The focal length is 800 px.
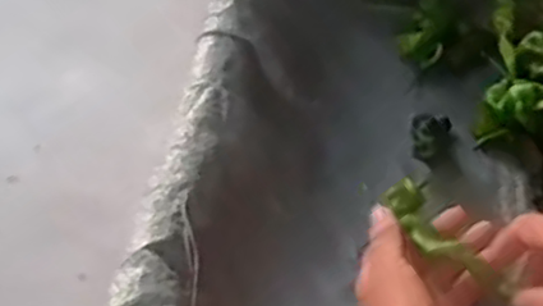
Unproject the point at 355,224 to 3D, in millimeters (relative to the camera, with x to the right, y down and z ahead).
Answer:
(62, 53, 585)

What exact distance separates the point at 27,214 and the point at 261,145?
653 millimetres

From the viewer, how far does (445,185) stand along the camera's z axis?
23.42 inches

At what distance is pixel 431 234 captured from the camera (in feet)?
1.72

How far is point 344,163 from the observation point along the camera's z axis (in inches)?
23.81

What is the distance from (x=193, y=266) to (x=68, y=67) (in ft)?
3.03

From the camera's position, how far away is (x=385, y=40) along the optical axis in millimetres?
665

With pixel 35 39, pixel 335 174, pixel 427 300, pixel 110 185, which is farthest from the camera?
pixel 35 39

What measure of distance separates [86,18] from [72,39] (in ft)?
0.19

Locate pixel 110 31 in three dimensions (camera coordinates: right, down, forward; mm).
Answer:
(-275, -208, 1368)

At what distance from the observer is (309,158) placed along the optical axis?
590 mm

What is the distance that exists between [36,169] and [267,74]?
68.6 centimetres

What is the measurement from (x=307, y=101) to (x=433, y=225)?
0.455 ft

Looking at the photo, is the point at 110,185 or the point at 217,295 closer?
the point at 217,295

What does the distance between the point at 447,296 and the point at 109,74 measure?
0.88 metres

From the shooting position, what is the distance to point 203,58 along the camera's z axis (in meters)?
0.56

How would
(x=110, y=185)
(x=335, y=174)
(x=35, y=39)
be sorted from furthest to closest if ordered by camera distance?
(x=35, y=39)
(x=110, y=185)
(x=335, y=174)

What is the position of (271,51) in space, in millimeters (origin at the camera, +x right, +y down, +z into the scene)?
(0, -75, 594)

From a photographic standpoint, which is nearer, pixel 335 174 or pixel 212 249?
pixel 212 249

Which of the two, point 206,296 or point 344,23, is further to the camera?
point 344,23

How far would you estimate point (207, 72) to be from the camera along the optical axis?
1.817 feet

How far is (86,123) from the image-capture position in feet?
4.02

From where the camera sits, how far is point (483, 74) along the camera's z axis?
0.64 m
